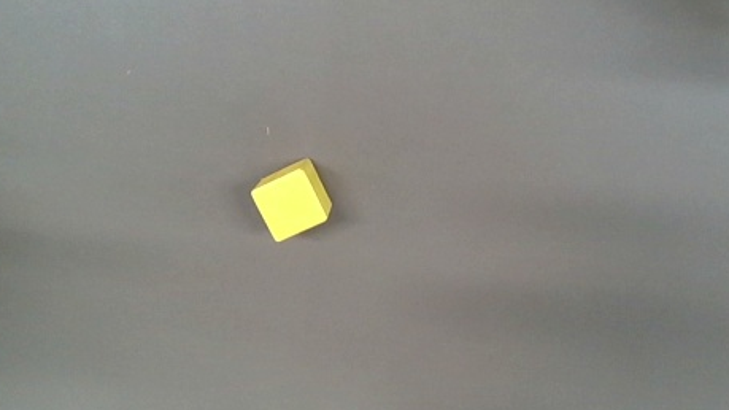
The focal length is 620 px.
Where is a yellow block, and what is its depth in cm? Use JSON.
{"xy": [291, 199], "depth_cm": 51.0}
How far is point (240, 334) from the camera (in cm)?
60.3
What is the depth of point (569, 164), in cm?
54.6
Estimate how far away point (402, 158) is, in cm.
55.1
